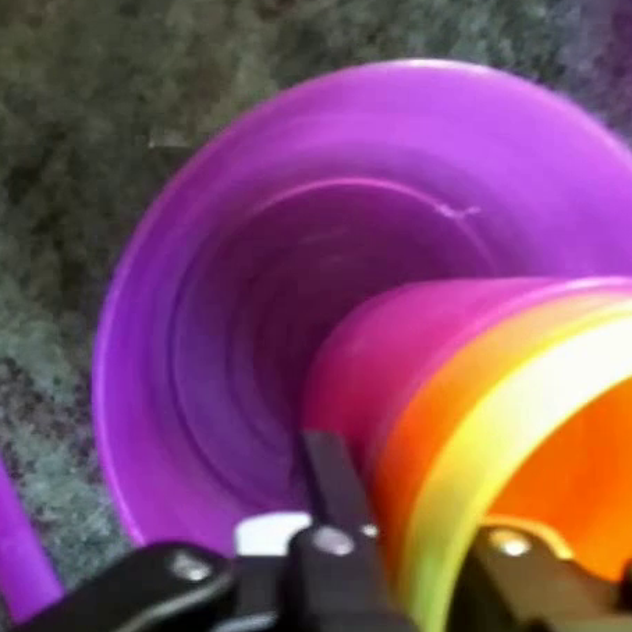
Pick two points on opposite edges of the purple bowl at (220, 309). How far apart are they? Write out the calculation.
True size ~ 11.1 cm
Edges: (94, 409), (603, 127)
Size in pixels = sqrt((603 - 94)**2 + (409 - 127)**2) = 582 px
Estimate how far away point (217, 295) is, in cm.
22.7
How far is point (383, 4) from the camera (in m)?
0.227
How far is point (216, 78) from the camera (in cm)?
22.7
